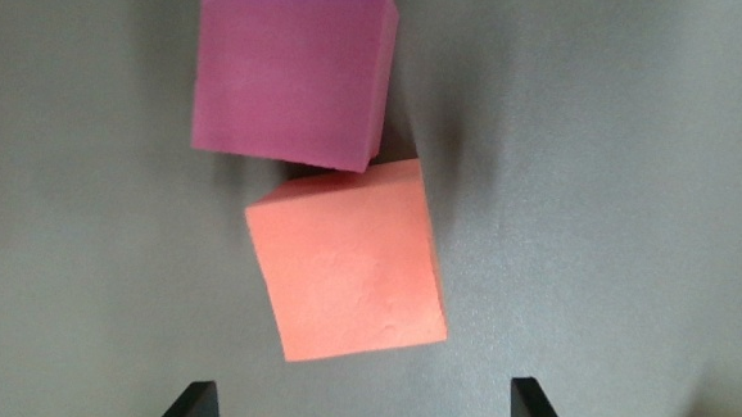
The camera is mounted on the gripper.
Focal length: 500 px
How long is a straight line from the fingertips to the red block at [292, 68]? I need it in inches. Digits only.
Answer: 4.2
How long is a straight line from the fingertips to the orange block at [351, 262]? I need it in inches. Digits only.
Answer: 1.6
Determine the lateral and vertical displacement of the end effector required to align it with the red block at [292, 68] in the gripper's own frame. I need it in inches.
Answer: 0.9 left / 4.1 up
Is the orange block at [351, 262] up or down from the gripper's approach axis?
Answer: up
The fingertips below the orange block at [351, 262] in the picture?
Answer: yes
